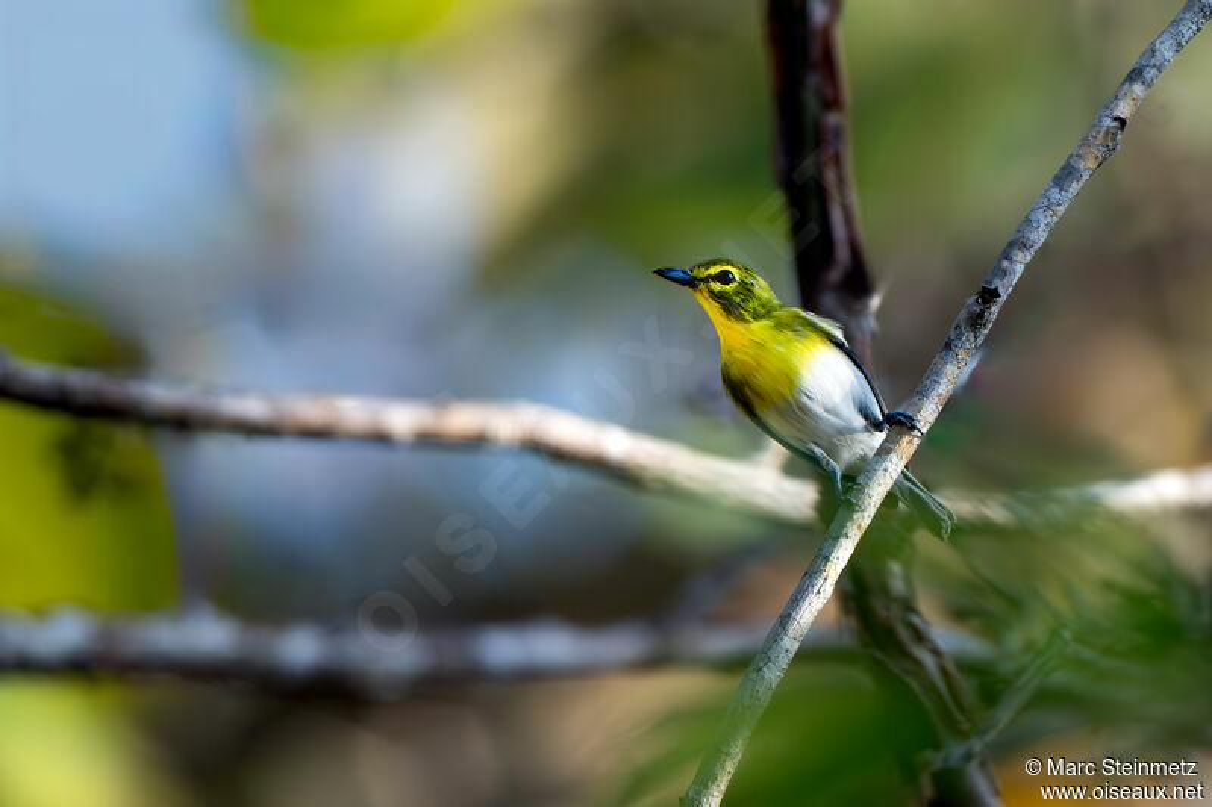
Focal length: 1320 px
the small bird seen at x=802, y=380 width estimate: 3.9 centimetres
